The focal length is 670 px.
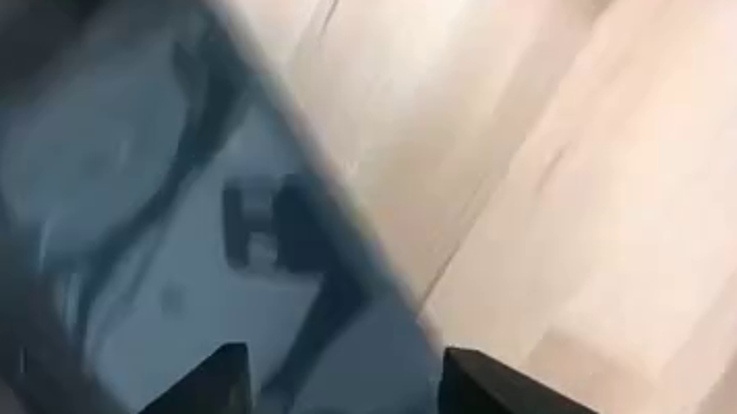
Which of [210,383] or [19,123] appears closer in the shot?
[210,383]

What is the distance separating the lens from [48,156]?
0.25 m

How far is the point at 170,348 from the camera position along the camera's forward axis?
26.4cm

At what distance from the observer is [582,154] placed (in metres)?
0.26

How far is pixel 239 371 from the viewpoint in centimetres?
8.9

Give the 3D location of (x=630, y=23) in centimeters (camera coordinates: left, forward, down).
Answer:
(-9.2, 25.5, -6.4)

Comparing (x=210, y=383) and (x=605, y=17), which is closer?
(x=210, y=383)

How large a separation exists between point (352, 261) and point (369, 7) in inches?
3.75

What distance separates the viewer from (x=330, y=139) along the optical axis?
0.26 m

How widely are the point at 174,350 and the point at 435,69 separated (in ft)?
0.49

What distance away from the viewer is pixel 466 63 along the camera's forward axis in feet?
0.84

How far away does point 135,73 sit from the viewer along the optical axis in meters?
0.25

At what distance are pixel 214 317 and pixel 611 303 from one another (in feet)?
0.51

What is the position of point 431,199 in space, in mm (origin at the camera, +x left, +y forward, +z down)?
(-23, 262, -2)

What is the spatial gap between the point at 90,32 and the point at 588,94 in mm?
187

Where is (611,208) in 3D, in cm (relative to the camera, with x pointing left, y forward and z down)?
(-9.0, 26.3, 0.1)

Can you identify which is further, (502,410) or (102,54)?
(102,54)

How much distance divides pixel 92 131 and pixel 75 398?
0.11 meters

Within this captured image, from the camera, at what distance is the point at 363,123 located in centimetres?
25.8

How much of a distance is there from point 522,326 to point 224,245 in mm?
121

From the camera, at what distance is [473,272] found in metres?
0.27
